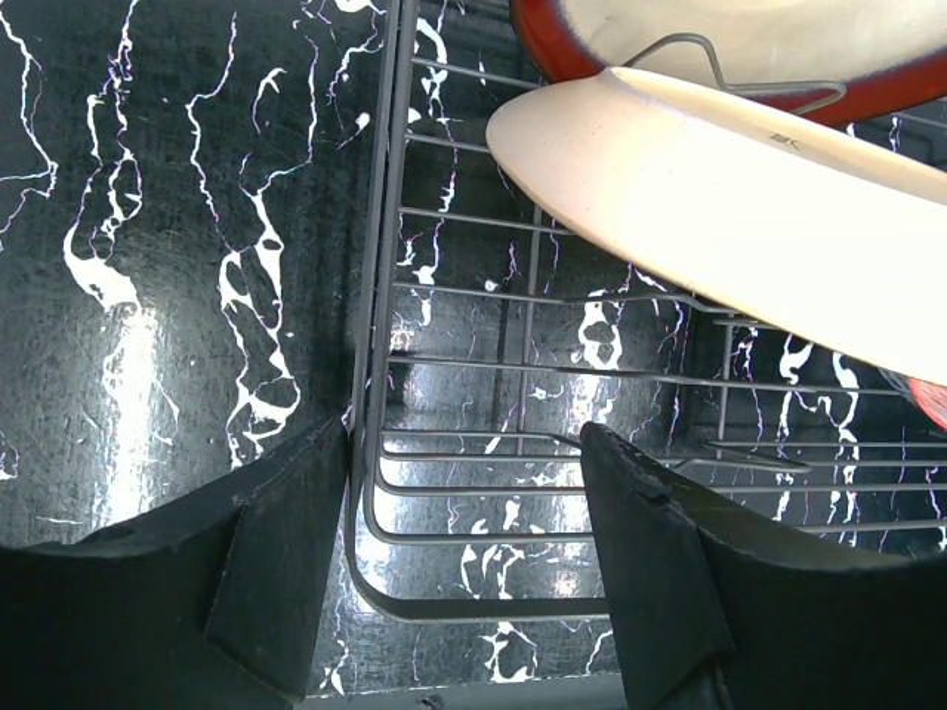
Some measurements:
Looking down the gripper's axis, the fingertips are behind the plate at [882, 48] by 163mm.
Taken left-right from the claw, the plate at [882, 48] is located 164mm right.
